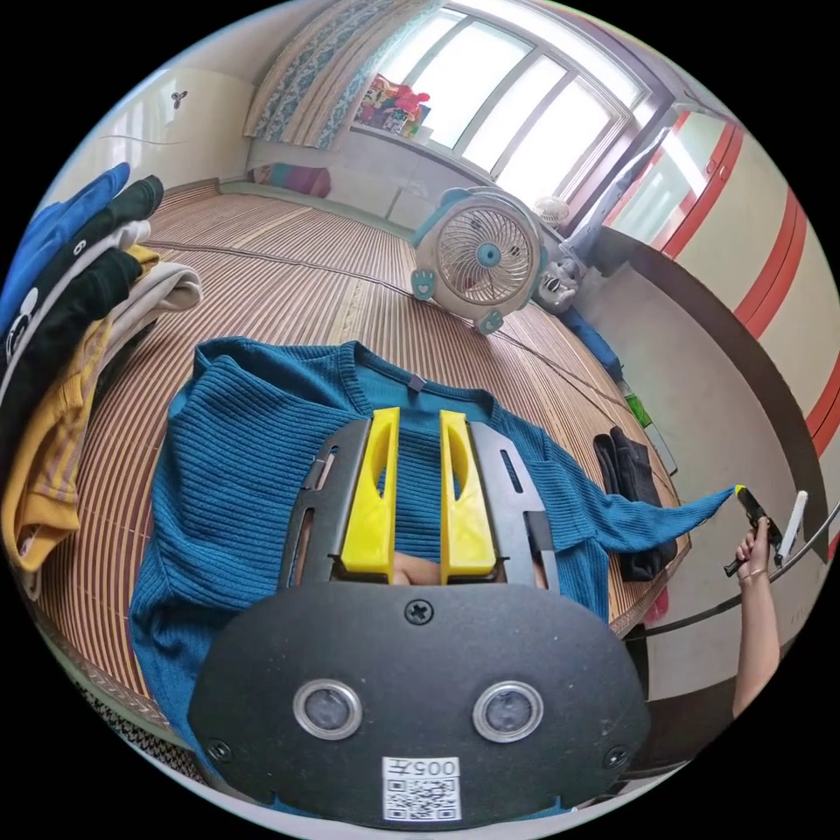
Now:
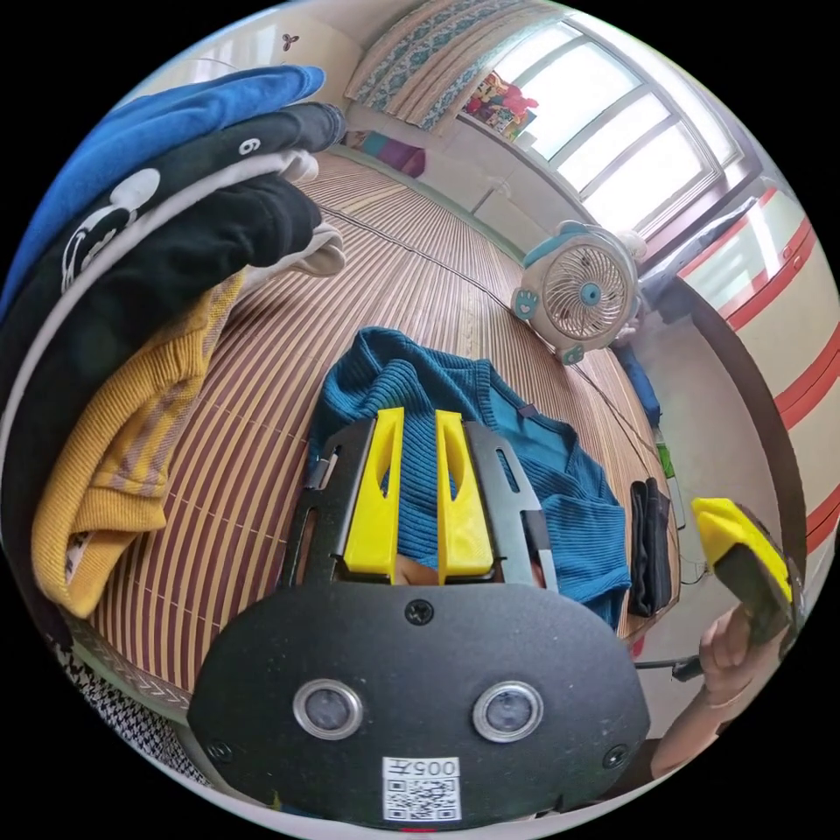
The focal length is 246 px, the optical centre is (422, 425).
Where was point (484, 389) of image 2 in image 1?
[348, 371]
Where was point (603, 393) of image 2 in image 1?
[545, 357]
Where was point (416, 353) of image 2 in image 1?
[258, 353]
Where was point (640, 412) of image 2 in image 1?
[597, 369]
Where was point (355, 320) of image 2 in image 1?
hidden
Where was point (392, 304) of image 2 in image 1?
[260, 316]
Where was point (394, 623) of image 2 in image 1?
on the gripper
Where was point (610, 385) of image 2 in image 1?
[555, 348]
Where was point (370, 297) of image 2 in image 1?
[239, 316]
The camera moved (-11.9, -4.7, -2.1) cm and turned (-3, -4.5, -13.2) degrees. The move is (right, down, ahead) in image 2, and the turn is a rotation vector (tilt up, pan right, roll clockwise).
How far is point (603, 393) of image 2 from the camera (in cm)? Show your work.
Same point in image 1: (545, 357)
Lens distortion: too large to triangulate
Depth ≈ 68.1 cm
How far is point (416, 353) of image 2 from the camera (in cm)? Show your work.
Same point in image 1: (258, 353)
Lens distortion: too large to triangulate
Depth ≈ 23.0 cm
